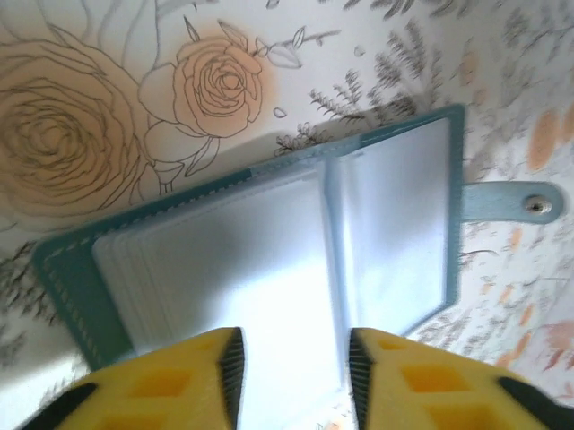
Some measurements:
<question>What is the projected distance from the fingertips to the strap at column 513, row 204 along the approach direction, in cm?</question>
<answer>About 8.3 centimetres.</answer>
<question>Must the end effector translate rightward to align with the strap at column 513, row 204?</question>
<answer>Yep.</answer>
